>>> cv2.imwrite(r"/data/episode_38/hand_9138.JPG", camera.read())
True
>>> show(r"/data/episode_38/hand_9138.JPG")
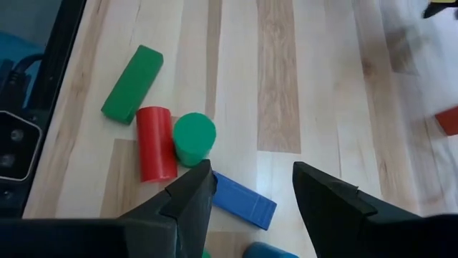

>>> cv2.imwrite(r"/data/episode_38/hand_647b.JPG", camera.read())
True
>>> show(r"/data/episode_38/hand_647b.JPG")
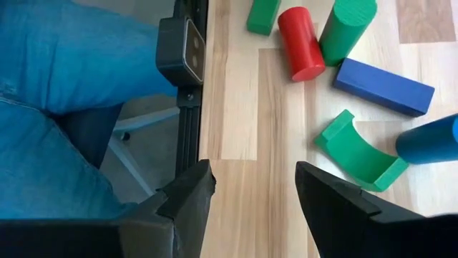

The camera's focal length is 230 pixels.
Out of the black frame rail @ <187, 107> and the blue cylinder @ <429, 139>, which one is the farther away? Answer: black frame rail
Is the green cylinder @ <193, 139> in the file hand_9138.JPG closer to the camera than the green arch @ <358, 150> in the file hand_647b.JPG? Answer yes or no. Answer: yes
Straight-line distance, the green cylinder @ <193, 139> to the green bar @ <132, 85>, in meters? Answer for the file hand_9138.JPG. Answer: 0.093
